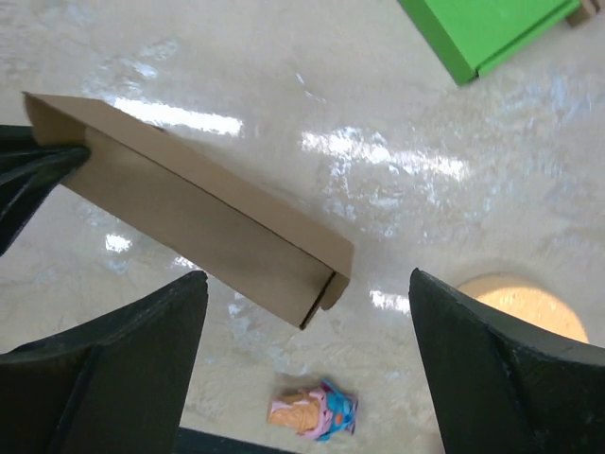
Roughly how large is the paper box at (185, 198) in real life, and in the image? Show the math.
Actual size ≈ 18.7 cm
Opposite edges: (24, 100), (341, 294)
Size in pixels = √((341 - 24)² + (294 - 100)²) = 372 px
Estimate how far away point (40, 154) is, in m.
0.188
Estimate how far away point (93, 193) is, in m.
0.229
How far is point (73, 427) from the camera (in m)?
0.066
